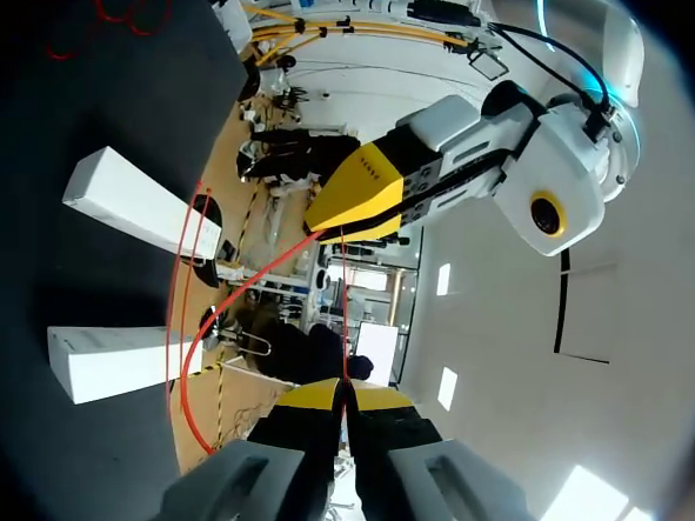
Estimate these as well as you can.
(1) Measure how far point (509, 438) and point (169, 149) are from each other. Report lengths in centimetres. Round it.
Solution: 270 centimetres
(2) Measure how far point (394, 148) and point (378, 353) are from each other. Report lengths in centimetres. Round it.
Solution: 216 centimetres
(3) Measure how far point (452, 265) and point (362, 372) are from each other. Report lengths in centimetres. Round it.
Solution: 337 centimetres
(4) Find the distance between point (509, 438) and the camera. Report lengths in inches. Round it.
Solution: 55 inches
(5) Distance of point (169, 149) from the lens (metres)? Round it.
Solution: 0.34 metres
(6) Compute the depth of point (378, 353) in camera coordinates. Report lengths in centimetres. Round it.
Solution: 207 centimetres
